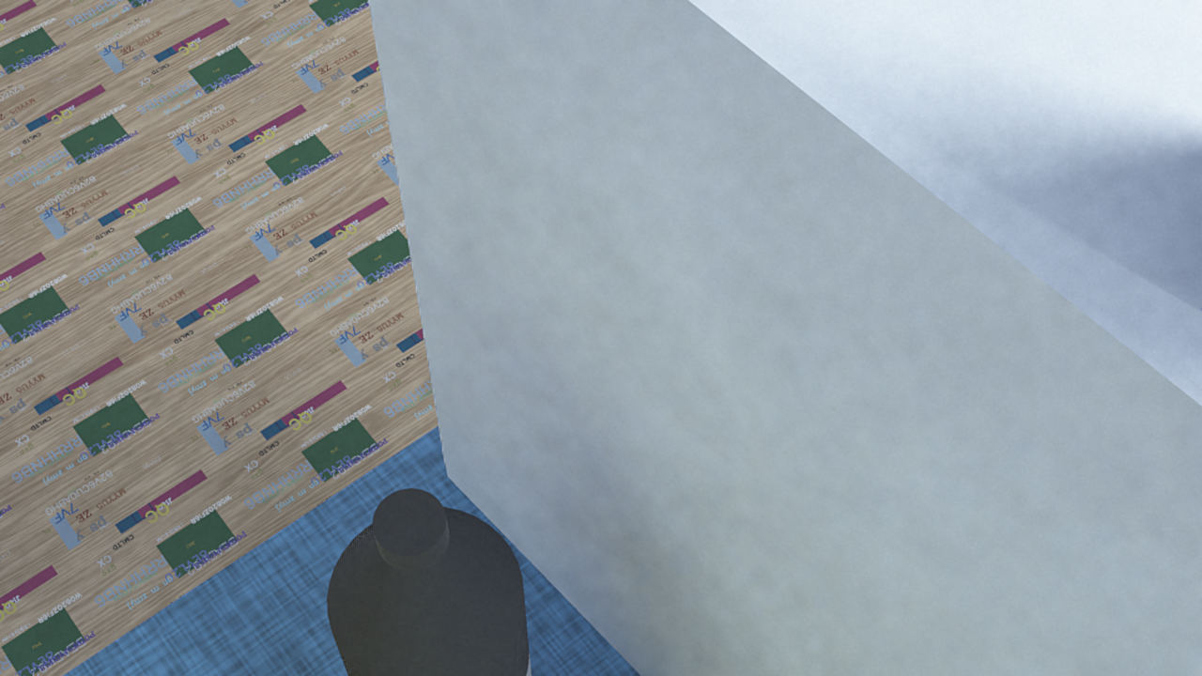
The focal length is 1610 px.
Which one is less deep in the scene, the surface at <1194, 328> or the bottle at <428, 595>? The surface at <1194, 328>.
Estimate the distance between the camera and the surface at <400, 359>. 1.913m.
Estimate the distance between the camera and the surface at <23, 632>. 1.733m.
Can you tell if the surface at <446, 342> is more than 0.53m away from the camera? True or false? True.
Camera-to-surface at <773, 292> range? 0.531m.
which is nearer, the surface at <453, 433> or the surface at <87, 86> The surface at <453, 433>.
How far would I have to move to get from the surface at <1194, 328> to the bottle at <428, 595> in a straight line? 0.363m.
